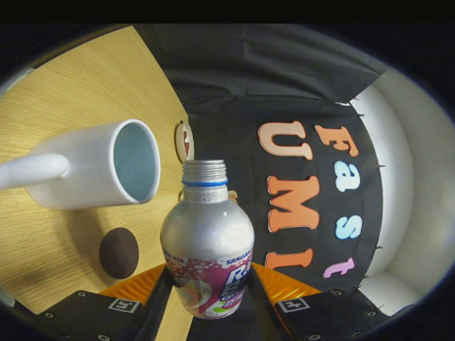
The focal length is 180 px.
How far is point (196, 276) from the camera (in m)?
0.108
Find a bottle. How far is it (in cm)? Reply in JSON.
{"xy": [206, 232], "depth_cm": 10.2}
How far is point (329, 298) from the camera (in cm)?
6.3
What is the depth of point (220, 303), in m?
0.120
